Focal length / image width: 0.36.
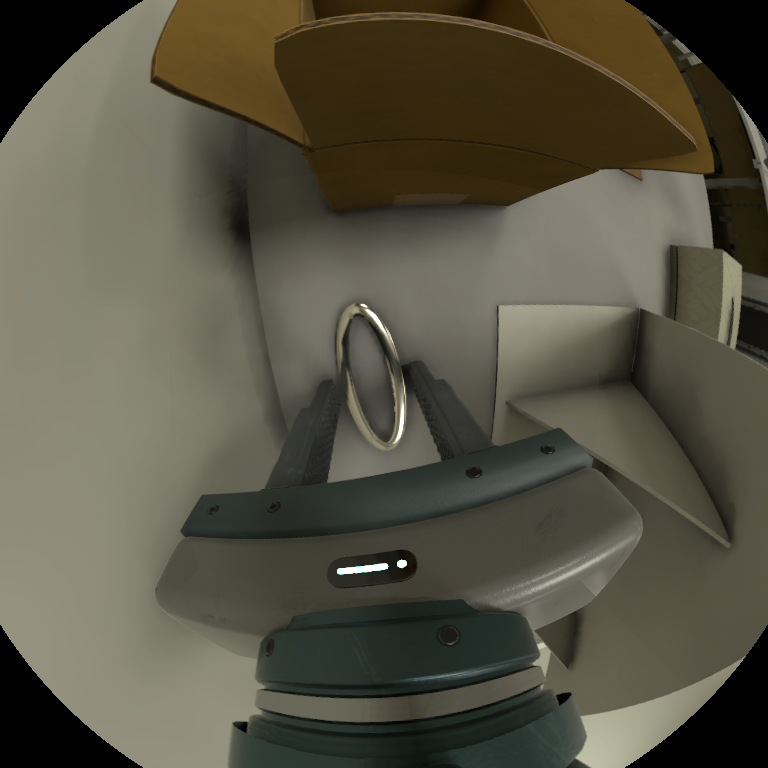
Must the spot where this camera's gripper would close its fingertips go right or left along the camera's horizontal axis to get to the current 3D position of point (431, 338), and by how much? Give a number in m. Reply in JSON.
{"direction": "right", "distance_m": 0.043}

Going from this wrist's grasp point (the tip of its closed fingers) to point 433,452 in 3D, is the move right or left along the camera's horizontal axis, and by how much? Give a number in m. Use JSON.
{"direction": "right", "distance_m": 0.053}

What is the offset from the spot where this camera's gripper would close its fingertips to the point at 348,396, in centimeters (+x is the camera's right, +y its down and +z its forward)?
(-1.9, 0.9, -0.3)

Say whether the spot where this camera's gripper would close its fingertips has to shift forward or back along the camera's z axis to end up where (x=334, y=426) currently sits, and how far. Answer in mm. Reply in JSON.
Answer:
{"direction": "back", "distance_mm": 35}

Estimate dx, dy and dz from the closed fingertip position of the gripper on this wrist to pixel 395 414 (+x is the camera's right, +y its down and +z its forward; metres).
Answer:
(0.017, 0.023, 0.006)

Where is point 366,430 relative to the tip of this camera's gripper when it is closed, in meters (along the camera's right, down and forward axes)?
(-0.006, 0.037, 0.009)

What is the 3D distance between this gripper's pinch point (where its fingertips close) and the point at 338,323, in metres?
0.053

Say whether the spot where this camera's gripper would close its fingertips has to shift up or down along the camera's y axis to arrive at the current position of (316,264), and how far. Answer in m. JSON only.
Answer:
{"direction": "up", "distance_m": 0.085}

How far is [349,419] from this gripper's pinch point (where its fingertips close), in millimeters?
38

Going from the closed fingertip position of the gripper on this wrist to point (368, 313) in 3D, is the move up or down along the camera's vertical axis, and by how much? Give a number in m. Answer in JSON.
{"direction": "up", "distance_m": 0.049}

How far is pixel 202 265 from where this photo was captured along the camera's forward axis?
13.1 cm

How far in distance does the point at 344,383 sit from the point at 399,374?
41 millimetres

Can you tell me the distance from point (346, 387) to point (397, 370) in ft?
0.131

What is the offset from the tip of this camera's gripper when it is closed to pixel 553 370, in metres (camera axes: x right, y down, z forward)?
(0.161, -0.013, 0.006)

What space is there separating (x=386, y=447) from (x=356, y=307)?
11.6cm

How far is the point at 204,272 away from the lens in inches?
5.29

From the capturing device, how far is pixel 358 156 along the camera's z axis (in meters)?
0.081

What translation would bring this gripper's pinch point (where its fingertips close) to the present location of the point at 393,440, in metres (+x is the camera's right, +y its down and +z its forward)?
(0.016, 0.046, 0.015)

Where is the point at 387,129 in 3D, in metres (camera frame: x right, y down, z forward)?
(0.001, -0.082, 0.061)

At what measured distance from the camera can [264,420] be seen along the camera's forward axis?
21.7cm
